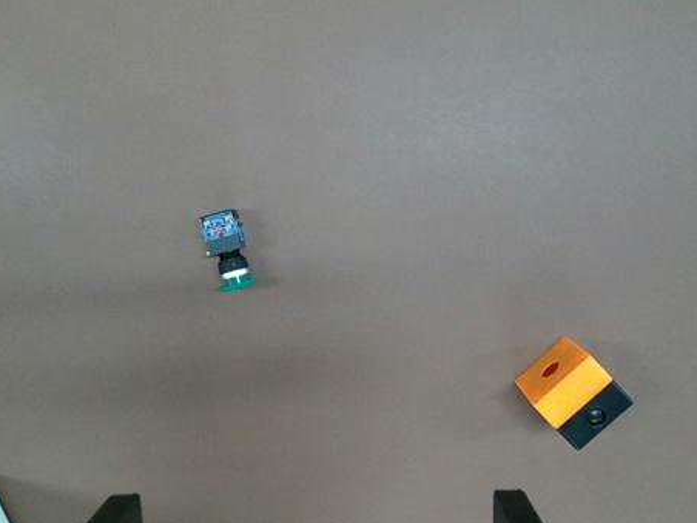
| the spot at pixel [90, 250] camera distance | 0.625 m |
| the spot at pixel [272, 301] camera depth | 0.625 m |
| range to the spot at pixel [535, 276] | 0.612 m |
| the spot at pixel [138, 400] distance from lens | 0.646 m |
